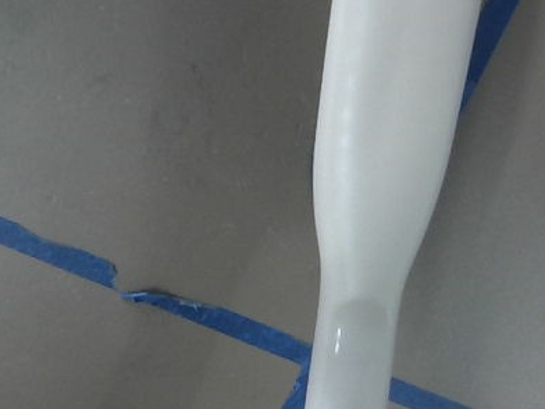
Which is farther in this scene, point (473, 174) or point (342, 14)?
point (473, 174)

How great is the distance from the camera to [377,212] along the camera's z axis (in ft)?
0.595

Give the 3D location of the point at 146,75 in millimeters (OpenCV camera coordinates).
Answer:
(-43, -44, 222)

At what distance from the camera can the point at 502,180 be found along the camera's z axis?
0.754ft

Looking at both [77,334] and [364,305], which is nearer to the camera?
[364,305]

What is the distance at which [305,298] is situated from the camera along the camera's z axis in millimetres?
243

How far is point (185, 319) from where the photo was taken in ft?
0.804

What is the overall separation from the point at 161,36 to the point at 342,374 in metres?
0.125

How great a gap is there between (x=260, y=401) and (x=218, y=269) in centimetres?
5.7

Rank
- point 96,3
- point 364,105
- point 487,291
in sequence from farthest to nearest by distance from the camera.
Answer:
point 487,291
point 96,3
point 364,105

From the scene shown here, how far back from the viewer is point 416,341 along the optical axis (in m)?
0.246

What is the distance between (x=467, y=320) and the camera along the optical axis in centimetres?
24.4

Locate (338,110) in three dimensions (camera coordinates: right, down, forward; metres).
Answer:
(0.018, -0.026, 0.179)

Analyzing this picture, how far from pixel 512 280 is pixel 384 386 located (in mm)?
81

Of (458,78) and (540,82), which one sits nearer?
(458,78)

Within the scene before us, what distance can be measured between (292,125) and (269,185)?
2.3cm

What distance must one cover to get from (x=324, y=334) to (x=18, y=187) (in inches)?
4.81

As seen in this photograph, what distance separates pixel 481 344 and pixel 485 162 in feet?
0.235

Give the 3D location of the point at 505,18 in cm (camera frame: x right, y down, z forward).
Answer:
(7.8, -6.3, 21.5)

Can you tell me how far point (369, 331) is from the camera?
18.5cm

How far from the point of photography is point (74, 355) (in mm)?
249

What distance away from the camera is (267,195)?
0.233 meters

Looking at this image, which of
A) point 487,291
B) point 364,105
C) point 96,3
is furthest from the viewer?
point 487,291
